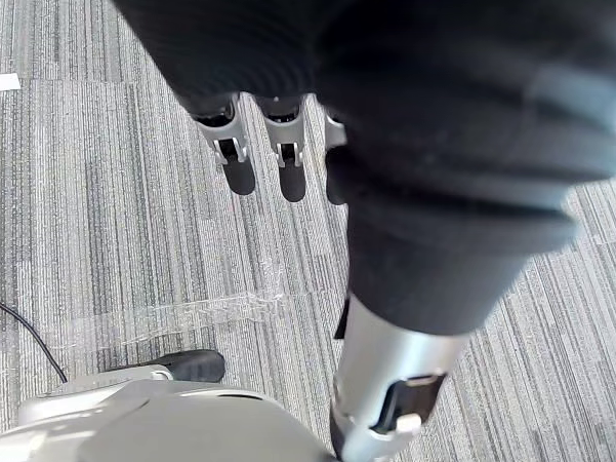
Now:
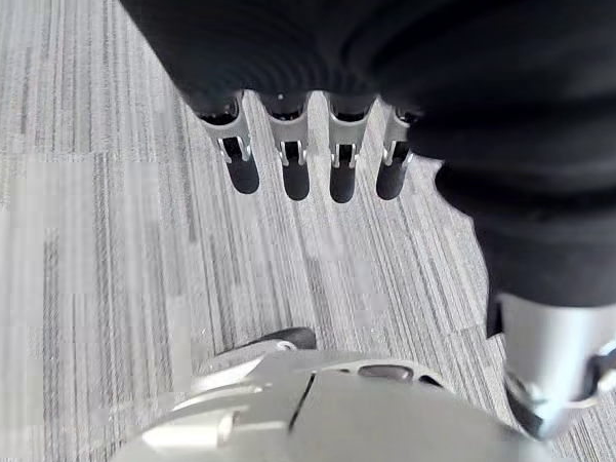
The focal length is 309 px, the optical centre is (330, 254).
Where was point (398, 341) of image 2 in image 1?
hidden
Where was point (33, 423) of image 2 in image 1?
[84, 314]
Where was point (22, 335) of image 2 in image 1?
[70, 238]
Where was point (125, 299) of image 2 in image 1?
[163, 214]
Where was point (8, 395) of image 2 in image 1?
[60, 289]
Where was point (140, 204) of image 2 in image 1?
[173, 132]
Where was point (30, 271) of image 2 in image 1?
[75, 184]
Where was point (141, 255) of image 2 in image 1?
[176, 177]
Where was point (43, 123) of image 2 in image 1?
[79, 50]
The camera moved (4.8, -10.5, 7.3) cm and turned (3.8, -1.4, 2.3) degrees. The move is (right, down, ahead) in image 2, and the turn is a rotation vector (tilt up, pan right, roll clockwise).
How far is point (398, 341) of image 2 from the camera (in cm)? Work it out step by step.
Match in image 1: hidden, so can't triangulate
Estimated depth ≈ 64.9 cm
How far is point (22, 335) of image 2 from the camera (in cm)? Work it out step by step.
Match in image 1: (70, 238)
Lens distortion: small
With the camera's turn undone = (70, 238) rotated by (-3.8, 1.4, -2.3) degrees = (83, 269)
Shift in y = 269 − 335 = -66 px
Pixels from centre = 269 − 254 = 15 px
Depth = (focal length × move down − pixels from centre × move ahead) ÷ shift = (309 × (-10.5) − 15 × 7.3) ÷ (-66) = (-3244.5 − 109.5) ÷ (-66) = -3354 ÷ (-66) = 50.8 cm
